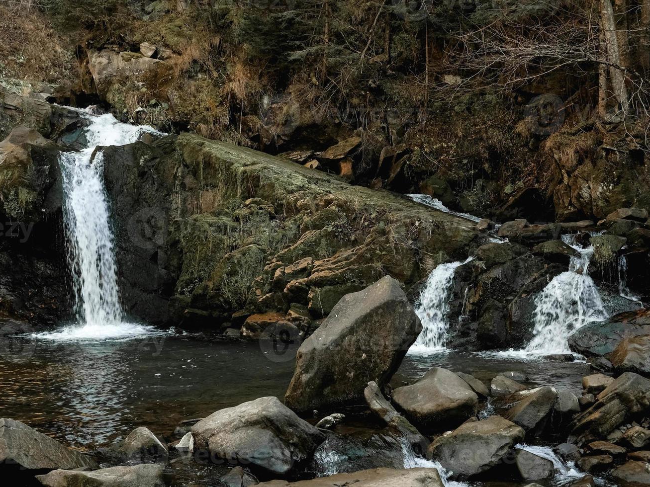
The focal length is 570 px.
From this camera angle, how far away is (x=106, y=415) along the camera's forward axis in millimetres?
6252

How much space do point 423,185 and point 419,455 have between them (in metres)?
10.5

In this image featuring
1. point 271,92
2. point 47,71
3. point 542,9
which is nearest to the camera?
point 542,9

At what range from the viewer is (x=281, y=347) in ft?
32.6

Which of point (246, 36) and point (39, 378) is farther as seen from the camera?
point (246, 36)

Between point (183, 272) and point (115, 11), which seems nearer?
point (183, 272)

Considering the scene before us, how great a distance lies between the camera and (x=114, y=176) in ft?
42.6

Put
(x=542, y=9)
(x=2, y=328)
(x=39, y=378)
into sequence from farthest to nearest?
(x=542, y=9) → (x=2, y=328) → (x=39, y=378)

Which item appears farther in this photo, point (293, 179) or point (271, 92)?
point (271, 92)

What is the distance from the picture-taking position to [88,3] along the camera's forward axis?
18325mm

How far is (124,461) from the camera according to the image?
4.96 metres

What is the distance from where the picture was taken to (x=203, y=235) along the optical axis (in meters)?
12.4

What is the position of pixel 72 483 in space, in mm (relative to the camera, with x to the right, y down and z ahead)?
(-1857, 1767, 4141)

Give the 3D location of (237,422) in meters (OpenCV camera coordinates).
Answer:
(-0.80, 1.64, 5.18)

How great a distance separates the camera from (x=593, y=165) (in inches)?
495

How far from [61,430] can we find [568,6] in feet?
47.1

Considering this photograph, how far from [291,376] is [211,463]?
2.94 m

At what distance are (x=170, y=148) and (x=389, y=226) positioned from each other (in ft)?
19.2

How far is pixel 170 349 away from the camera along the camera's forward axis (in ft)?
32.6

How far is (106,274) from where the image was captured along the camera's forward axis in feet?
41.4

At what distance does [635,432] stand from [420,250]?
5.95 m

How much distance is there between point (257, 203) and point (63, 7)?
37.5 feet

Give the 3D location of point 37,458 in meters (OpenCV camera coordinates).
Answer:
(-2.24, 1.68, 4.38)
